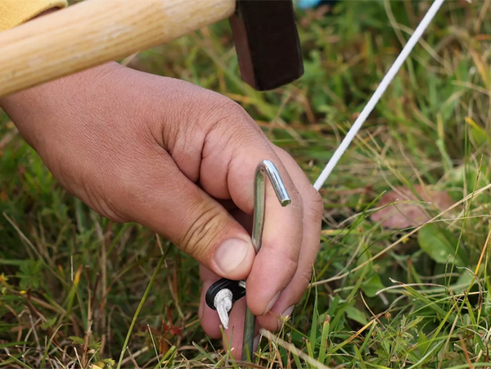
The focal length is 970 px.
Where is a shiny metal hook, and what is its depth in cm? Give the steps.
Position in the image: (257, 232)
Opposite edges: (244, 360), (270, 161)
Size in pixels = √((270 - 244)² + (360 - 161)²) = 201 px
Physical size ≈ 8.3 cm
Depth = focal length × physical size / size in pixels = 970 × 8.3 / 201 = 40.1 cm
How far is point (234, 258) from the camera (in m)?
0.418
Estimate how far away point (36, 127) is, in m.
0.445
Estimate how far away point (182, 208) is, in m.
0.422
